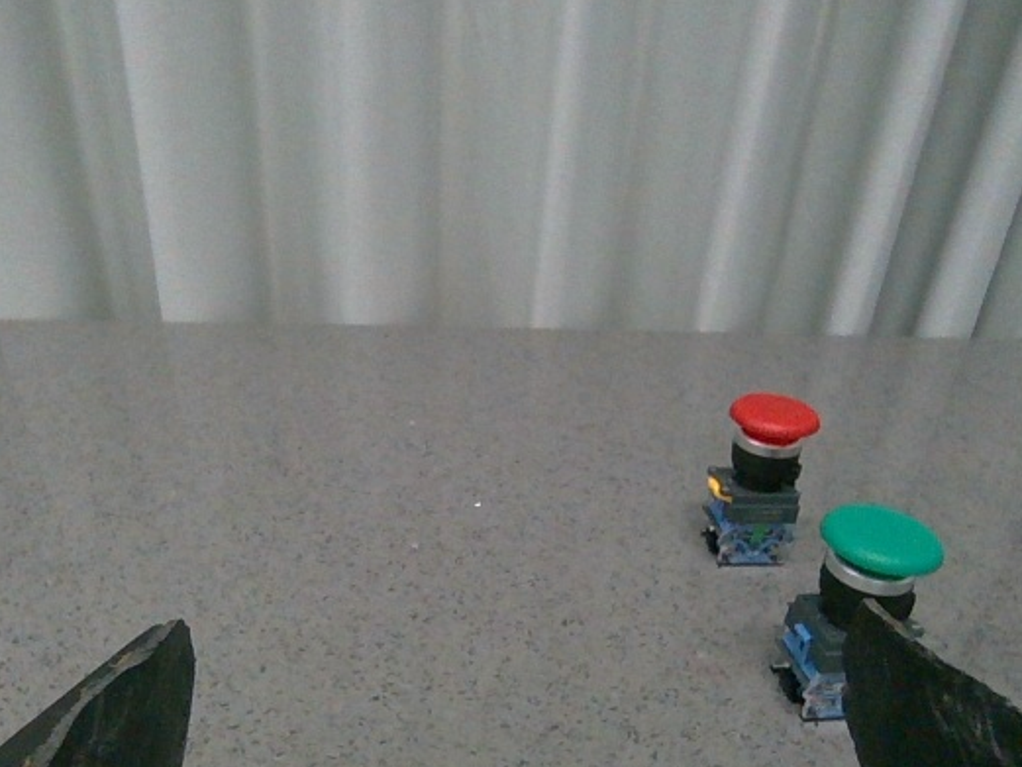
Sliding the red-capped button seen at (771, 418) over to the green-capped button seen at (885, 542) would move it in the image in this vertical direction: down.
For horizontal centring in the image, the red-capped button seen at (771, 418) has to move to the left.
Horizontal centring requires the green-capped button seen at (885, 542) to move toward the left.
